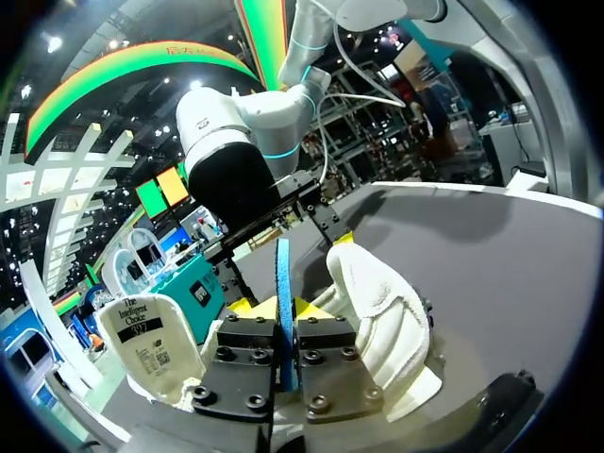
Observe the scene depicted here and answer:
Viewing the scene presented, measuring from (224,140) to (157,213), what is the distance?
766.1 centimetres

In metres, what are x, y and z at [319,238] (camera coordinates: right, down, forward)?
(0.068, 0.035, 0.562)

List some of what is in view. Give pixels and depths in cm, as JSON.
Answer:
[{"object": "tongue", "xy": [142, 343], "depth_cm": 8.5}]

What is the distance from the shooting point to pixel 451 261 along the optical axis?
0.594ft

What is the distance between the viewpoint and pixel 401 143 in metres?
2.353

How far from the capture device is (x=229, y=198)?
16.7 centimetres

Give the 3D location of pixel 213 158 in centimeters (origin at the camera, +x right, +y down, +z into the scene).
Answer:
(-6.1, -5.1, 13.5)

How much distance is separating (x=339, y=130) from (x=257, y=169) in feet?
7.781

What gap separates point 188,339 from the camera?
0.106 meters

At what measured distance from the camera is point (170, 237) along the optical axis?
6024 millimetres

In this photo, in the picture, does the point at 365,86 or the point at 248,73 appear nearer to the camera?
the point at 365,86

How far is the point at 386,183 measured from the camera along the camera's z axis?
0.700m

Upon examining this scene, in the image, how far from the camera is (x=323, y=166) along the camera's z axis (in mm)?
2192

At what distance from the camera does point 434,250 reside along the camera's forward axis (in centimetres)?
22.0

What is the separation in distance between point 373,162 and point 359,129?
17.01 inches

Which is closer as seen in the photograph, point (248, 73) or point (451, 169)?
point (451, 169)

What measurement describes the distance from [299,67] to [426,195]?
0.479m

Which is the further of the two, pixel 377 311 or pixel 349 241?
pixel 349 241
